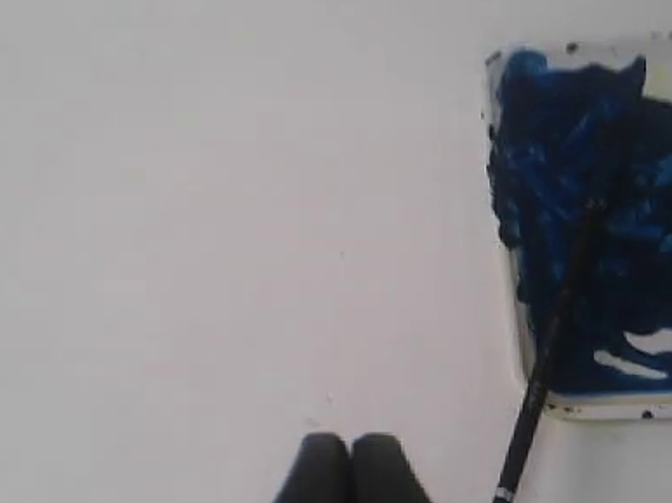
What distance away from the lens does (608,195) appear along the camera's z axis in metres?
0.518

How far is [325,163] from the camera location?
562 millimetres

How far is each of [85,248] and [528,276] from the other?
278 mm

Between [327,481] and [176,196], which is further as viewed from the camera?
[176,196]

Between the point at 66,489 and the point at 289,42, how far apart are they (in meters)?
0.342

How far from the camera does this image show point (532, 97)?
1.850 ft

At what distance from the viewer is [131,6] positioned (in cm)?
66.6

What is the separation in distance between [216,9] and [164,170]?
15.1cm

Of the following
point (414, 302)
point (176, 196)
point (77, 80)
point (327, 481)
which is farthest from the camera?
point (77, 80)

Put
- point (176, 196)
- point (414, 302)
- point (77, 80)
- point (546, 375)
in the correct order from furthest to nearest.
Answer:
1. point (77, 80)
2. point (176, 196)
3. point (414, 302)
4. point (546, 375)

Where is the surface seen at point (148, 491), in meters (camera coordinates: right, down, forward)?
(-0.101, 0.130, 0.461)

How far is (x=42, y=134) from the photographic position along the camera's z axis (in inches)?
23.95

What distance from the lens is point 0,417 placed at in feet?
1.626

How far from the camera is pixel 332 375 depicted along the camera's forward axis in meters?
0.483

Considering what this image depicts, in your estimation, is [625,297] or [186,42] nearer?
[625,297]

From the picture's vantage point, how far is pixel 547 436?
1.477 feet

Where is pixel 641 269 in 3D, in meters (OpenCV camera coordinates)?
(0.175, 0.011, 0.489)

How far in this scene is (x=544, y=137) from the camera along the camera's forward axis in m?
0.547

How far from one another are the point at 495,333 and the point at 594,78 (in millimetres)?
197

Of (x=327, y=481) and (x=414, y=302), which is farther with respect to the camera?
(x=414, y=302)

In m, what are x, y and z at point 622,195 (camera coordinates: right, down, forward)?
(0.173, -0.034, 0.517)

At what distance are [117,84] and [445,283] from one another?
0.952 feet

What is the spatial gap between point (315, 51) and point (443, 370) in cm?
26.4
